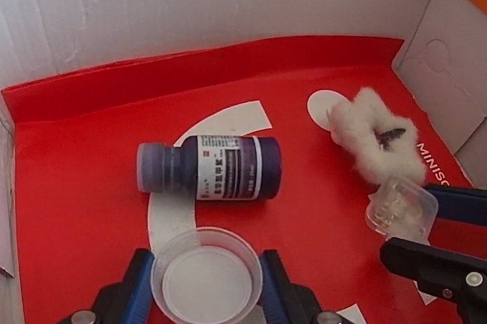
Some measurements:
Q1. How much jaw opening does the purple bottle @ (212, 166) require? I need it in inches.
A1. Something like 1.0in.

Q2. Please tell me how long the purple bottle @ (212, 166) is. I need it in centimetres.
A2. That's around 5.6cm.

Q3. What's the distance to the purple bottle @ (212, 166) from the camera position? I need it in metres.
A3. Somewhere near 0.121m.

